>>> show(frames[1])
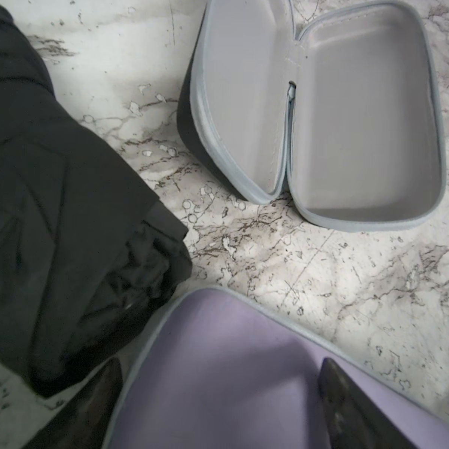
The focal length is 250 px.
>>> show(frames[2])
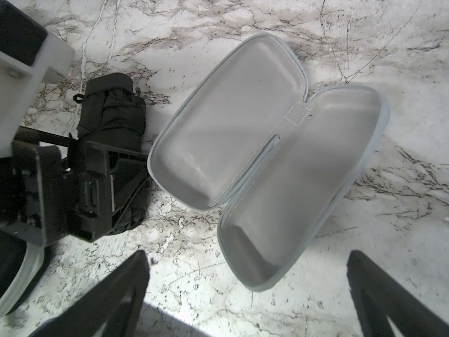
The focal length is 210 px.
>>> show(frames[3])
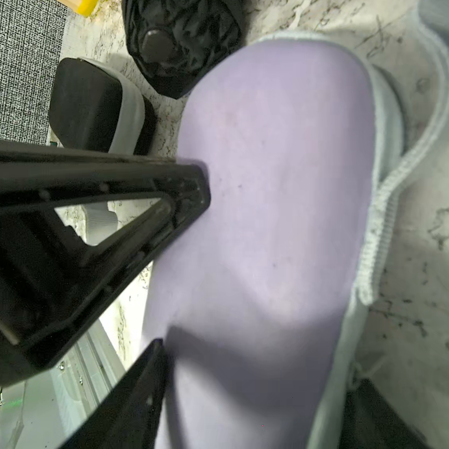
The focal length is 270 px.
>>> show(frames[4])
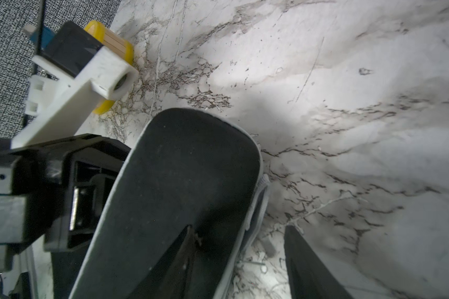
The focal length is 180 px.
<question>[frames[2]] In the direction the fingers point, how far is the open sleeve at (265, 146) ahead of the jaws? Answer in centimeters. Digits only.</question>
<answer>12.9</answer>
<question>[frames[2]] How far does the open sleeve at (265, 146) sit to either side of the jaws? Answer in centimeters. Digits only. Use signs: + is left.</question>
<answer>-1.5</answer>
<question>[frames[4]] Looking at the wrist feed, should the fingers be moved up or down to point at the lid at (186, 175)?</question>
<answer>up</answer>
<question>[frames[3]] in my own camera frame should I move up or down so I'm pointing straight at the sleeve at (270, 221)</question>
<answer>up</answer>
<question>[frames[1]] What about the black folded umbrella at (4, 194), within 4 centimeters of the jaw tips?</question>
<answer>nope</answer>
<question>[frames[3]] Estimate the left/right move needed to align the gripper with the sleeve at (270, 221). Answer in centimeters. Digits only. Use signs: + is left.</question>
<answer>-0.7</answer>
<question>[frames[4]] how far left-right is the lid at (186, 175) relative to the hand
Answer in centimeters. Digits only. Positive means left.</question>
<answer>+3.0</answer>
